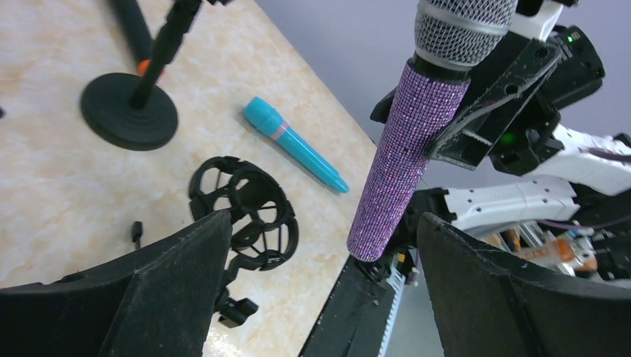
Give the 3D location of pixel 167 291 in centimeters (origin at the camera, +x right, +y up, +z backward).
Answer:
(-4.3, -3.2, -9.0)

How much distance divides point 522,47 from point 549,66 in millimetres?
22

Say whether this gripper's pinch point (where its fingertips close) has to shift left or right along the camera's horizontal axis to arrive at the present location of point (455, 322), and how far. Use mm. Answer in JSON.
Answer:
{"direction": "right", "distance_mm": 44}

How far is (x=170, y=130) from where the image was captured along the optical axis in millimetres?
419

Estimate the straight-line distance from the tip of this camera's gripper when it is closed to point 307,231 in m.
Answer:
0.37

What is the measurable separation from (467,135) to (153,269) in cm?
22.5

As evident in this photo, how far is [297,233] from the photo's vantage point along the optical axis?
274 mm

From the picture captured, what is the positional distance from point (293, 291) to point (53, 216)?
0.29 m

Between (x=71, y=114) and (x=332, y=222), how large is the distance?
1.289ft

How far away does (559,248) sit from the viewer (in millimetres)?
862

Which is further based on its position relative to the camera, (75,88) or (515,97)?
(75,88)

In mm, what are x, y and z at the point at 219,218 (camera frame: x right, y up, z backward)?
(-43, -17, -135)

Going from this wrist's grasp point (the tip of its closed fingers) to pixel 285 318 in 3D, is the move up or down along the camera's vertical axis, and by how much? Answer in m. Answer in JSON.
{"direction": "down", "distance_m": 0.164}

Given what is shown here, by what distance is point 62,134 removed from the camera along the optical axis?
34.4cm

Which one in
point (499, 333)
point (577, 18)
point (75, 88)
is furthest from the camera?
point (577, 18)

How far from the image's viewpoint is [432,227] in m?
0.13

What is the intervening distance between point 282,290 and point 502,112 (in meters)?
0.34

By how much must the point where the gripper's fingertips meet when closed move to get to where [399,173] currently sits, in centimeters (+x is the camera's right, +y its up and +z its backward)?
(5.6, 2.3, -8.0)

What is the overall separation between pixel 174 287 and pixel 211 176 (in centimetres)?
36.7

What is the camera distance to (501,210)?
0.51 metres

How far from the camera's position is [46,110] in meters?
0.34

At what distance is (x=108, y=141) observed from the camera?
1.217 feet

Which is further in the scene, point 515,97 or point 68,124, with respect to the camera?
point 68,124

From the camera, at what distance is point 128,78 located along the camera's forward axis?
409mm

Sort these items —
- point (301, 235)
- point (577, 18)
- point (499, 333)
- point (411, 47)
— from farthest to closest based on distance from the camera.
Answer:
point (411, 47), point (577, 18), point (301, 235), point (499, 333)

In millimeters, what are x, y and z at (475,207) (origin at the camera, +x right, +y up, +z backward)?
(249, -47, -514)

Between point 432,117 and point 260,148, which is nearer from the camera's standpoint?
point 432,117
